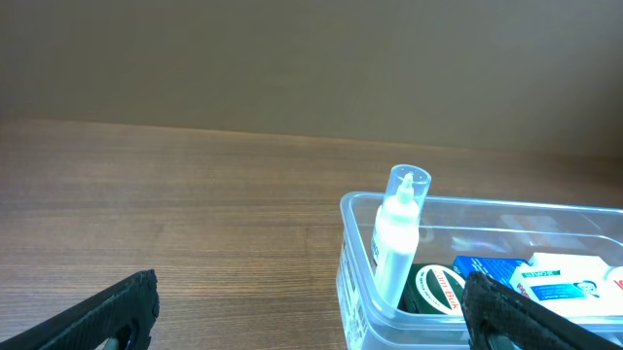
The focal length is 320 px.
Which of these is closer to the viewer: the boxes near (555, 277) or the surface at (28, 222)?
the boxes near (555, 277)
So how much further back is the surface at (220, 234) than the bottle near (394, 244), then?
12.4 cm
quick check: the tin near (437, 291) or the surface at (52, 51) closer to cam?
the tin near (437, 291)
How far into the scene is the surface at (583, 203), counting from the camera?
54.2 cm
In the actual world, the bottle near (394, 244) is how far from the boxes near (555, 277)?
15.9 cm
